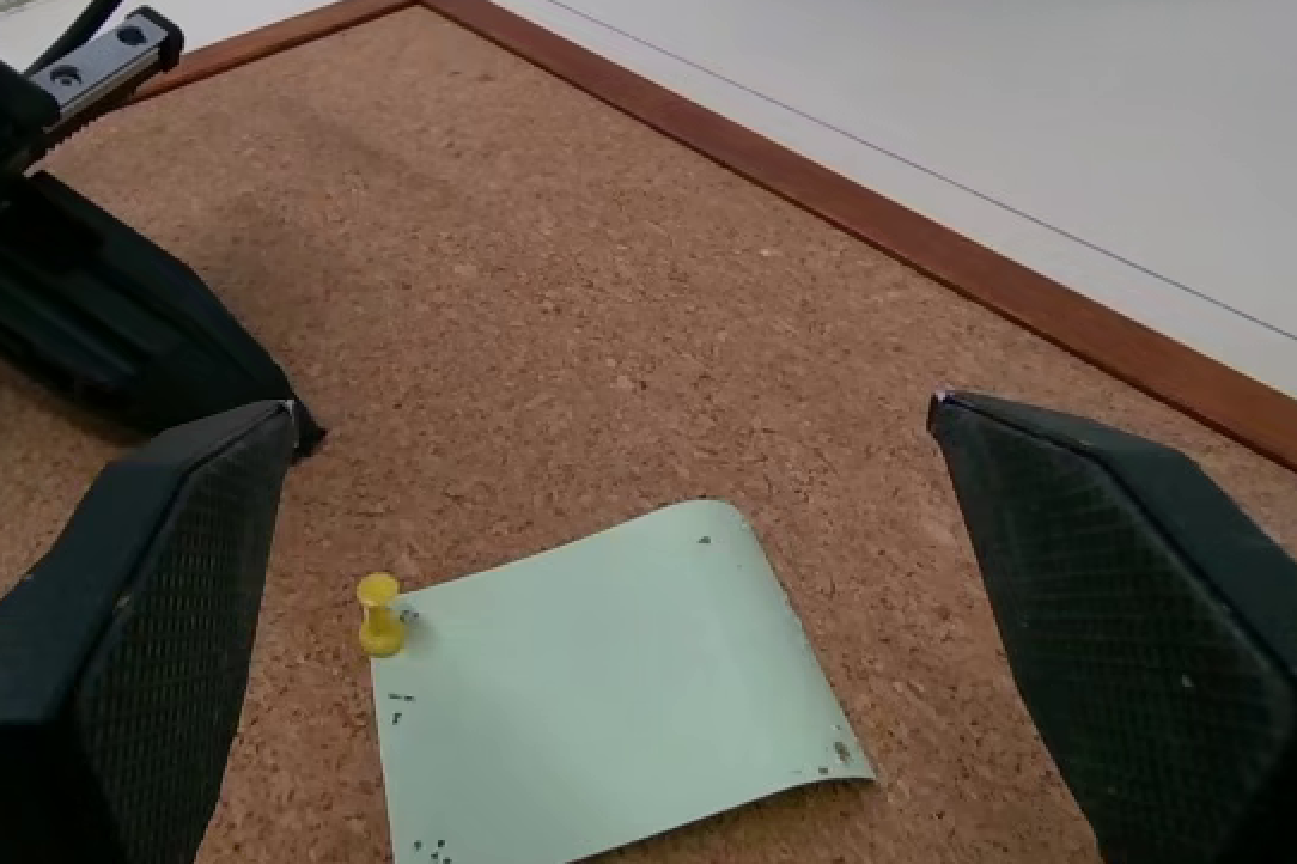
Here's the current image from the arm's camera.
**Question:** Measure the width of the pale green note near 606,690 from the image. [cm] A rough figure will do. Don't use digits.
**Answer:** Five centimetres

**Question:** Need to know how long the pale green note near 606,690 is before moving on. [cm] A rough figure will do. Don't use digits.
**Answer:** Seven centimetres

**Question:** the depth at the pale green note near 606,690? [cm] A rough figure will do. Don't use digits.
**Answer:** Fifteen centimetres

